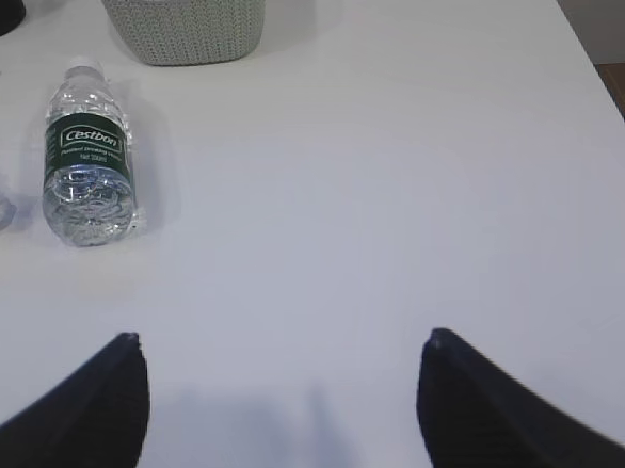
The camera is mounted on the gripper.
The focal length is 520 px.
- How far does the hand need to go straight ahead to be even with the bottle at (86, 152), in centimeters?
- 26.3 centimeters forward.
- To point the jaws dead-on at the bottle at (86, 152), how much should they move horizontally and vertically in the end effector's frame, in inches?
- The gripper should go 5.2 inches left and 1.0 inches down.
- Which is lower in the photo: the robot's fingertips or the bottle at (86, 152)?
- The robot's fingertips are lower in the photo.
